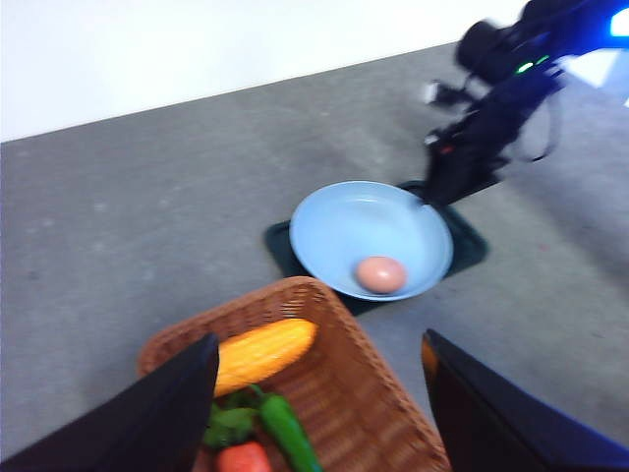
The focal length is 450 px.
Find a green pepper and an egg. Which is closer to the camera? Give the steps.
Green pepper: pixel (278, 418), depth ≈ 39.6 cm
Egg: pixel (380, 274), depth ≈ 52.9 cm
Comparison: 39.6 < 52.9
Closer to the camera: green pepper
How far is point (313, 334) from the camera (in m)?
0.465
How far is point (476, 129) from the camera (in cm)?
49.3
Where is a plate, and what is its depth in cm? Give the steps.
Location: (350, 221)
Edges: (293, 214), (449, 266)
Size in the image = √((449 - 293)² + (266 - 214)²) = 164 px
Real size ≈ 21.1 cm
Depth = focal length × real size / size in the image = 450 × 21.1 / 164 = 57.9 cm
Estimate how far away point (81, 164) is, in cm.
66.7
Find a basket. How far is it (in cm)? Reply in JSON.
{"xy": [364, 423], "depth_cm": 42.9}
